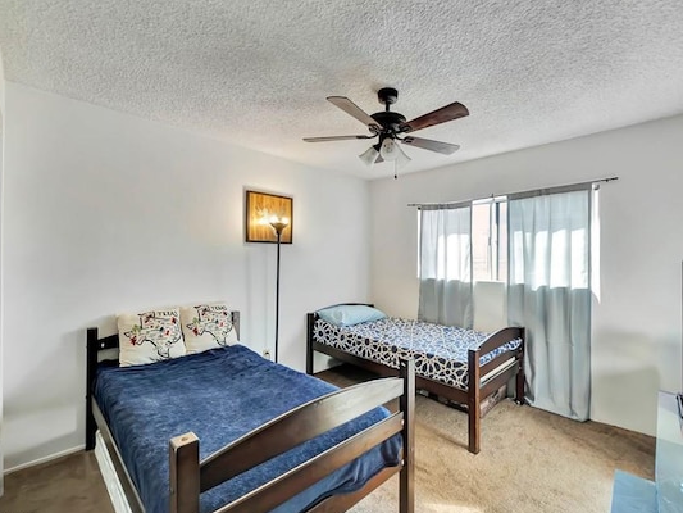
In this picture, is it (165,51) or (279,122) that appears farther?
(279,122)

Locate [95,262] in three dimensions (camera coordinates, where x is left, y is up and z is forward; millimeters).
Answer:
(1887, -44, 2428)

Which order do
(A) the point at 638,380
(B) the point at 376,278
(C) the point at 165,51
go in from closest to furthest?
(C) the point at 165,51
(A) the point at 638,380
(B) the point at 376,278

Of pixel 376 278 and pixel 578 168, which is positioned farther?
pixel 376 278

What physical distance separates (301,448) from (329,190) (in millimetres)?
3287

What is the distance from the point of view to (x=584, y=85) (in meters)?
2.11

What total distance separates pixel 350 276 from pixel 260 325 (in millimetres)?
1499

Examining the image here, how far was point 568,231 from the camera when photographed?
2.99m

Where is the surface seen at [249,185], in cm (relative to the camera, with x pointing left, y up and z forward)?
(97, 75, 338)

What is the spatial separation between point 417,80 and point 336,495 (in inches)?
90.7

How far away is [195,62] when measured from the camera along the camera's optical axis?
1868 mm

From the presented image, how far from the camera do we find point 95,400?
2.25 metres

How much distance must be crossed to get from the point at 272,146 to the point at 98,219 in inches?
65.4

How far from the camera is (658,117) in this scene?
2.59 meters

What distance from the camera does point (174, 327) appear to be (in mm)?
2624

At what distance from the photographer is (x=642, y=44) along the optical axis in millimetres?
1704

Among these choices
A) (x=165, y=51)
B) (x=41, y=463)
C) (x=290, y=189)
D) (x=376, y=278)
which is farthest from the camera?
(x=376, y=278)

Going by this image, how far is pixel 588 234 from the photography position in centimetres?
288

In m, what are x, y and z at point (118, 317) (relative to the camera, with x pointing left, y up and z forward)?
(1.75, -0.48, 2.49)

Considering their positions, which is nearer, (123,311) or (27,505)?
(27,505)

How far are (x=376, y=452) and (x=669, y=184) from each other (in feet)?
9.81

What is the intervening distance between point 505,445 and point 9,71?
4.26 metres

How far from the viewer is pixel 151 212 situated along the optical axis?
8.89ft
